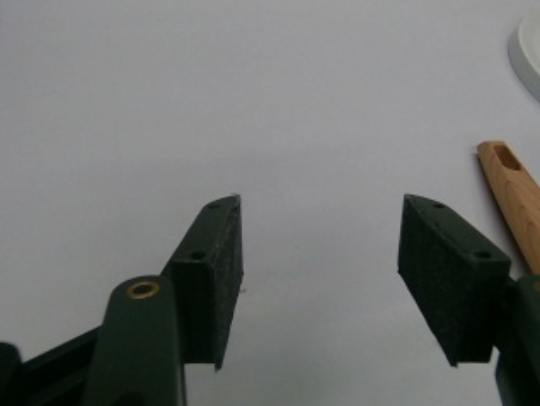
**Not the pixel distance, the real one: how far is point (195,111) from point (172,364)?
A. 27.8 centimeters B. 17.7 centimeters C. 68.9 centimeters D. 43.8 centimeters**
B

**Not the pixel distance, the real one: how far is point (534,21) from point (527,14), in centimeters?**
0.9 centimeters

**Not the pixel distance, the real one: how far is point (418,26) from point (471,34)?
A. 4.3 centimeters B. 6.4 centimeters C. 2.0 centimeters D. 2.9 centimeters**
A

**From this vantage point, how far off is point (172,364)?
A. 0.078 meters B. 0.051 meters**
B

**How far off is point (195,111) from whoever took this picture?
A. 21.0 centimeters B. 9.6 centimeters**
A

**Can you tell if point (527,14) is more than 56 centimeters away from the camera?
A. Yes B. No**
B

